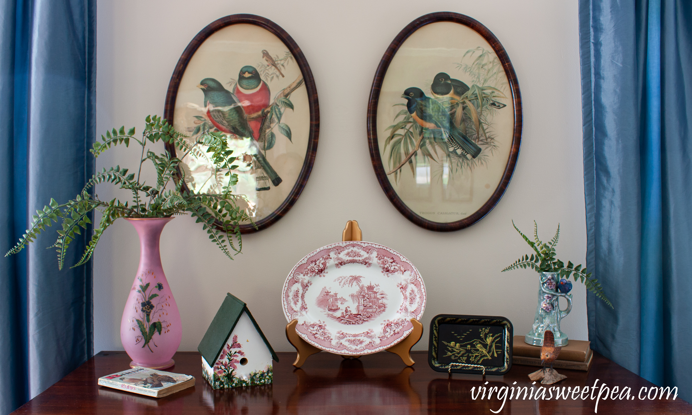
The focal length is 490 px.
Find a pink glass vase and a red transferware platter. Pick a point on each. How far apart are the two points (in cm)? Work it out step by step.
Pink glass vase: pixel (151, 305), depth: about 90.6 cm
Red transferware platter: pixel (354, 297), depth: about 98.4 cm
Gap in the image plane: about 37.5 cm
Depth gap = 98.4 - 90.6 = 7.8 cm
Distance = sqrt(gap in the image plane^2 + depth gap^2) = sqrt(37.5^2 + 7.8^2) = 38.3 cm
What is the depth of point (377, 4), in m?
1.10
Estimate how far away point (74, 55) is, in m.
1.01
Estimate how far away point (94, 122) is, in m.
1.05
